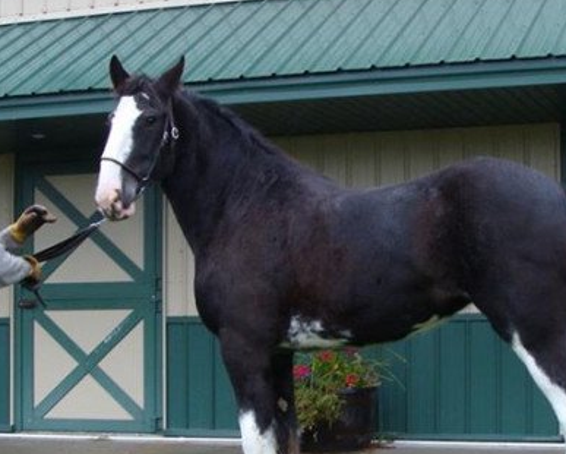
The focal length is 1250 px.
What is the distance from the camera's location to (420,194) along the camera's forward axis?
5.99 meters

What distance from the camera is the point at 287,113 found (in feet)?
33.2

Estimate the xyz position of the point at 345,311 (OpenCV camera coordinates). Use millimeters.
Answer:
(302, 404, 5998)

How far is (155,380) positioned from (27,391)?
1.33 m

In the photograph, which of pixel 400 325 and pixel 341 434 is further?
pixel 341 434

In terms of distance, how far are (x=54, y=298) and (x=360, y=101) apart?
12.8 ft

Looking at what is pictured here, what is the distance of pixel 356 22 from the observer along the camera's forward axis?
405 inches

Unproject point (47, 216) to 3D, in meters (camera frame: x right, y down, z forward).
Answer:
(-1.15, -0.05, 6.17)

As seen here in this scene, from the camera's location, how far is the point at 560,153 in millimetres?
10184

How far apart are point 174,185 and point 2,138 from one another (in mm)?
5187

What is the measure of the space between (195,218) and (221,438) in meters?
4.99

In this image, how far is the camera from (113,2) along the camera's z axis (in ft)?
40.3

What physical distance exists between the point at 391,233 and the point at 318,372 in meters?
4.23

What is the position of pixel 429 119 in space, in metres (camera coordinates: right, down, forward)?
(1.20, -0.88, 10.27)

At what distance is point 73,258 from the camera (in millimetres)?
11763

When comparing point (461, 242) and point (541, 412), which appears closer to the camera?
point (461, 242)

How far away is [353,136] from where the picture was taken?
1086 cm

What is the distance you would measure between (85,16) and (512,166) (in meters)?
7.20

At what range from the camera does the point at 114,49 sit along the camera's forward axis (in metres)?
11.0

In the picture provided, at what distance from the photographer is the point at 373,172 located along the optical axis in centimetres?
1077

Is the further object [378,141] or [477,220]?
[378,141]
